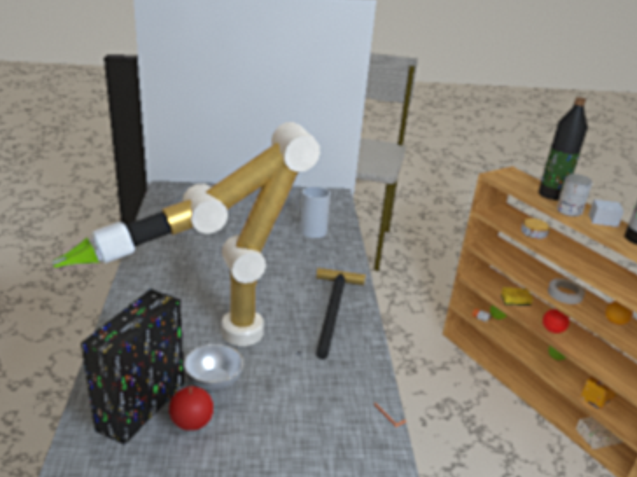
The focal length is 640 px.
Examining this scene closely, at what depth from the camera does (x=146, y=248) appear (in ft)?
5.020

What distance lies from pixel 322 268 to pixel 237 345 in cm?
32.0

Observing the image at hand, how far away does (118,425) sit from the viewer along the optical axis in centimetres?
98.1

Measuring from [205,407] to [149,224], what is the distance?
321 millimetres

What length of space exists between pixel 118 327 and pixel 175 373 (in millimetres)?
171

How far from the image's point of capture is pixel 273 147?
110.2 cm

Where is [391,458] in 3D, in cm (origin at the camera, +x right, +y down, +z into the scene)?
(11.7, 35.6, 102.1)

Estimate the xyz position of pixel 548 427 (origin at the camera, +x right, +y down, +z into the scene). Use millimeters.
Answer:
(766, 630, 2128)

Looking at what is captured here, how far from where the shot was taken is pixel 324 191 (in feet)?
5.380

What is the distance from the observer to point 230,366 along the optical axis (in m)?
1.168

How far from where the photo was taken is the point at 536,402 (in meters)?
2.205

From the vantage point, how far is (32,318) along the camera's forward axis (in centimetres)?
241.7

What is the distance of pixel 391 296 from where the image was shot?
8.995 feet

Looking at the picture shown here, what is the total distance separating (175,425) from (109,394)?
0.129 metres

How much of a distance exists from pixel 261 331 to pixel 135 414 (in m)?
0.321

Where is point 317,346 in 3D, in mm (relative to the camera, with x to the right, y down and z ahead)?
(-2, 209, 1226)

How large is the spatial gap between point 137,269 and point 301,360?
1.556 ft

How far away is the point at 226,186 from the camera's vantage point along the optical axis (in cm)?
110.6
